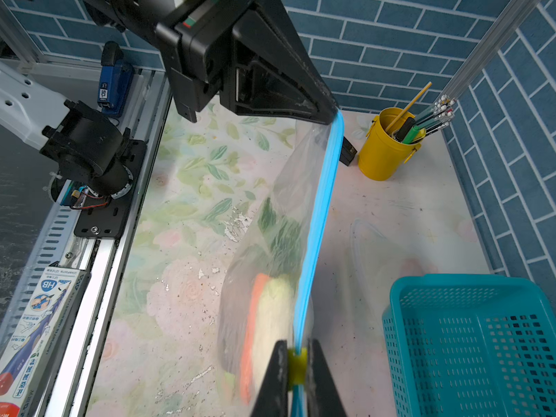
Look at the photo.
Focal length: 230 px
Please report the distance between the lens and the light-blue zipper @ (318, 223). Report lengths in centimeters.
10.0 centimeters

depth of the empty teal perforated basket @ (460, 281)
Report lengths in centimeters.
33.9 centimeters

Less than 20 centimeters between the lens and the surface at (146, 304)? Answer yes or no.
no

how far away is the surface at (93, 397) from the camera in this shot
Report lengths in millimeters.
332 millimeters

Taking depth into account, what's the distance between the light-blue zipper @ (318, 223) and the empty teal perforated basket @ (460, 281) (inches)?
14.6 inches

